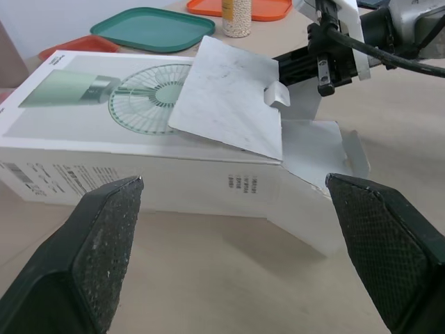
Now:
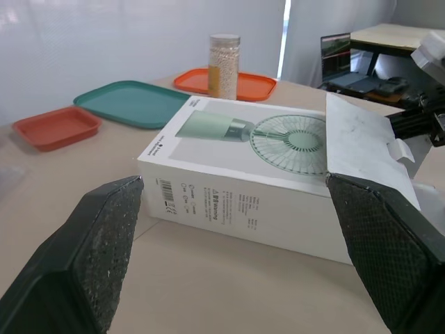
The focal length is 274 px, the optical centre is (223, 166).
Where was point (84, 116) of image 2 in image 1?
[102, 44]
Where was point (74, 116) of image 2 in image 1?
[93, 44]
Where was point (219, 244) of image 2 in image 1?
hidden
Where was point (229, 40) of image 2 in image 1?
out of view
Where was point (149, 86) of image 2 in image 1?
[161, 11]
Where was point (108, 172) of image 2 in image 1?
hidden
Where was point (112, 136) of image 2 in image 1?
hidden
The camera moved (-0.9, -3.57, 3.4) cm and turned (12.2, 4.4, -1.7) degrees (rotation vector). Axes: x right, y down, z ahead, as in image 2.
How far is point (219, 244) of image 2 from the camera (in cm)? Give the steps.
Same point in image 1: hidden, so can't triangulate
Depth ≈ 27.7 cm
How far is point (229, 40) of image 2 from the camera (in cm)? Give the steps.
Same point in image 1: out of view, so can't triangulate
Depth ≈ 48.5 cm
